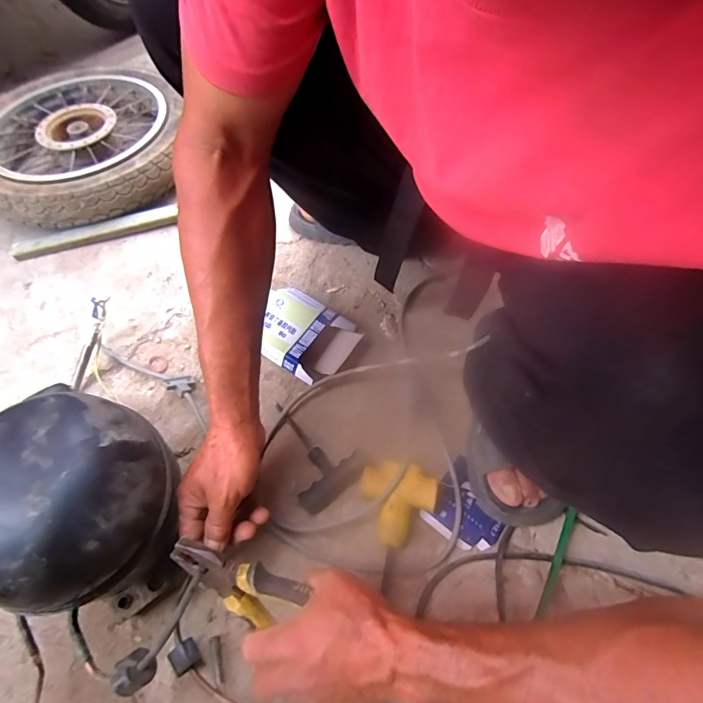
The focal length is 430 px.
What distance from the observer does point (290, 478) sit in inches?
20.59

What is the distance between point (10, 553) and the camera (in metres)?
0.296

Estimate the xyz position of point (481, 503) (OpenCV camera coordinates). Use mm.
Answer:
(152, 180, 512)

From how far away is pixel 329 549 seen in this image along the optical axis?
1.592 ft

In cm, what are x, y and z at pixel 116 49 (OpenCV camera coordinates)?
(-61.2, -78.4, 110.4)

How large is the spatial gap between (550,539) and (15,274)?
856 mm

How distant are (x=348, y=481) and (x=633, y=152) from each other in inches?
17.09

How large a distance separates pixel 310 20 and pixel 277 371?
1.307ft

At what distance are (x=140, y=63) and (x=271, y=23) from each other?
41.02 inches

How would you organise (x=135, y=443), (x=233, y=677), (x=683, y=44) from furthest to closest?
(x=233, y=677)
(x=135, y=443)
(x=683, y=44)

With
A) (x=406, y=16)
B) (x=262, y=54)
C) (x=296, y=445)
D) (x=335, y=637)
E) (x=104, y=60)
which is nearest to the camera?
(x=406, y=16)

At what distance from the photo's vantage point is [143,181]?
27.03 inches

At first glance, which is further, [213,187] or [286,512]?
[286,512]

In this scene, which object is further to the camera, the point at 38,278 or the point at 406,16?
the point at 38,278

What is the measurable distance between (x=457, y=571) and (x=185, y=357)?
0.439 meters

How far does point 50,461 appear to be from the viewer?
0.323 meters

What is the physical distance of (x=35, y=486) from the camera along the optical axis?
12.30 inches

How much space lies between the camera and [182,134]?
13.19 inches

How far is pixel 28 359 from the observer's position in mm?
581

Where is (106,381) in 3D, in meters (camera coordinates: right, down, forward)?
(-0.330, 0.041, 0.561)

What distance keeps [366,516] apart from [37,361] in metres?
0.497

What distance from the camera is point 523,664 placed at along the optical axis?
0.276 m
